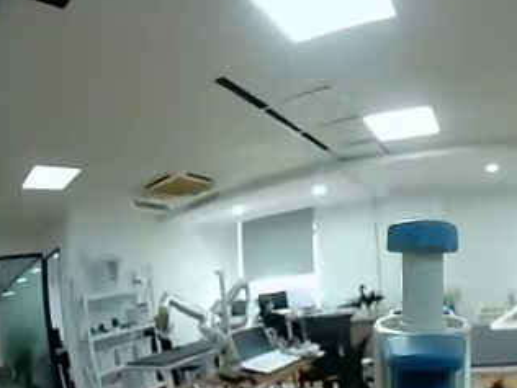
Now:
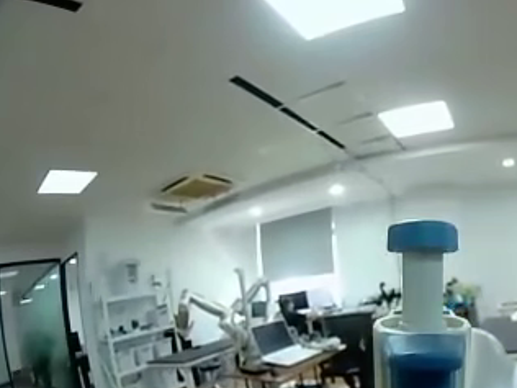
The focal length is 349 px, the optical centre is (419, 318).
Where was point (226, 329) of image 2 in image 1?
[206, 333]
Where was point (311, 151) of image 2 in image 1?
[294, 152]
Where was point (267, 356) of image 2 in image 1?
[246, 362]
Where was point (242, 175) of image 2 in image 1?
[225, 175]
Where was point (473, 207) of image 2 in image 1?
[456, 210]
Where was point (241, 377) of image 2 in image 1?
[220, 383]
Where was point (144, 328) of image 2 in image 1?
[124, 326]
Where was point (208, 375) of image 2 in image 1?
[187, 375]
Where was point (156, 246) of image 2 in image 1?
[137, 243]
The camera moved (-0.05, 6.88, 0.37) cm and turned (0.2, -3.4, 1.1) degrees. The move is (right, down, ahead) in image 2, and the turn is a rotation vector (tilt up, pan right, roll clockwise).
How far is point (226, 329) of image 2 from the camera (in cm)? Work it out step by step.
In image 1: (206, 333)
Lens distortion: too large to triangulate
Depth by eye: about 248.2 cm
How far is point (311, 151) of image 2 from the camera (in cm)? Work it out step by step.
In image 1: (294, 152)
Lens distortion: too large to triangulate
Depth by eye: about 323.0 cm
